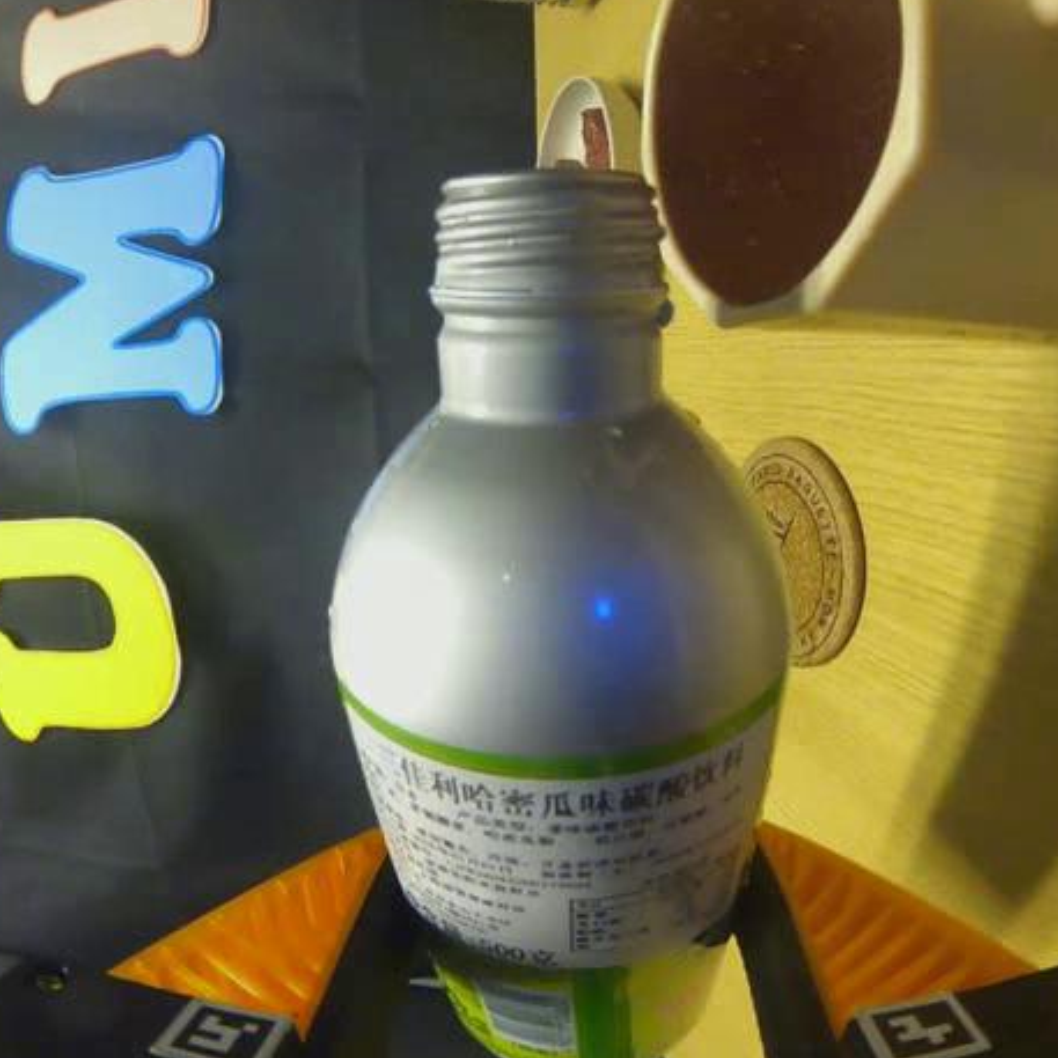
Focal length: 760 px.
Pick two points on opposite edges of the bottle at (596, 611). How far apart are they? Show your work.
Real size ≈ 5.7 cm
Endpoints: (336, 677), (778, 566)
Size in the image = √((778 − 336)² + (677 − 566)²) = 456 px
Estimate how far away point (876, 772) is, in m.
0.254
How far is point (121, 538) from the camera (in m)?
0.707
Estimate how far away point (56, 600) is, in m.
0.706
